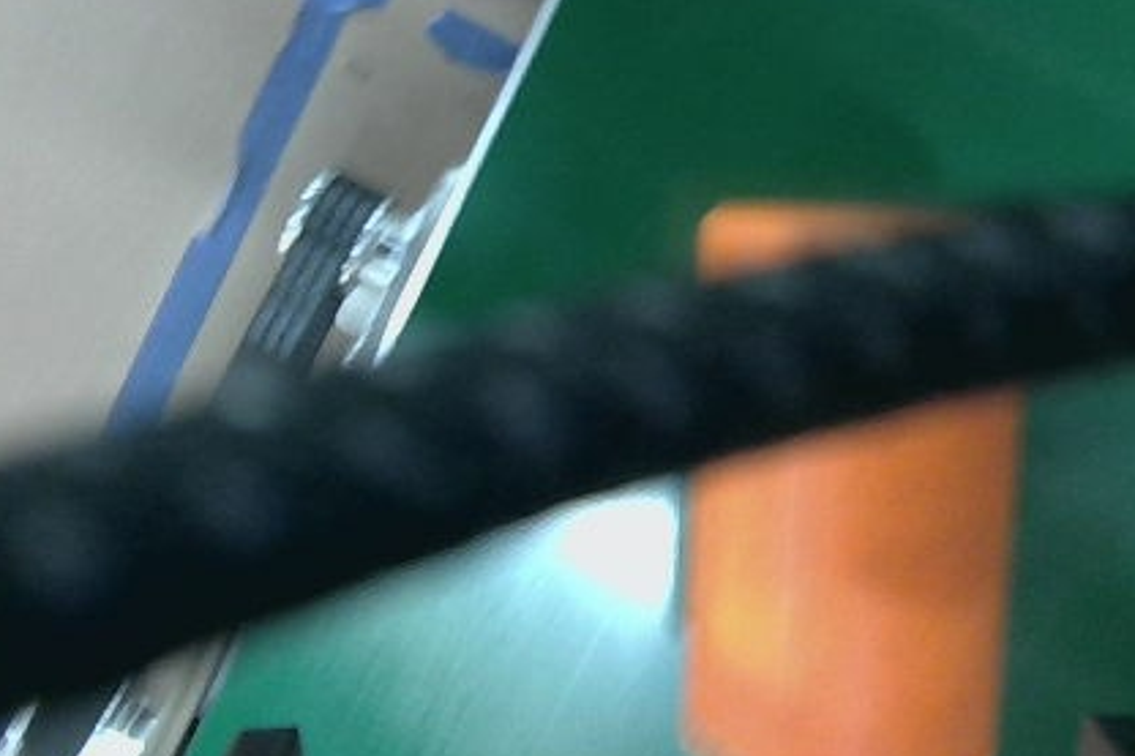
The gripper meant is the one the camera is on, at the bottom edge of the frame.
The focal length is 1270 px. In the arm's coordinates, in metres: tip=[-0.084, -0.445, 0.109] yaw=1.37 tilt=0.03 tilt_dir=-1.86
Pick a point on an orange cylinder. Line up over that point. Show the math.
Orange cylinder: at (844, 549)
Spot straight below the gripper: (668, 609)
Gap right in the picture ≈ 0.024 m
Gap up in the picture ≈ 0.019 m
Picture right, in the arm's axes = (cos(yaw), sin(yaw)) = (cos(1.37), sin(1.37)) = (0.199, 0.980)
Picture up, in the arm's axes = (-sin(yaw), cos(yaw)) = (-0.980, 0.199)
Move = gap right * picture right + gap up * picture up = 0.024 * (0.199, 0.980) + 0.019 * (-0.980, 0.199) = (-0.014, 0.027) m
Goal = tip + move = (-0.084, -0.445) + (-0.014, 0.027) = (-0.098, -0.418) m
Distance to move = sqrt((-0.014)^2 + 0.027^2) = 0.030 m
Lined up before the move (within 0.02 m)? 0.030 >= 0.02, so no
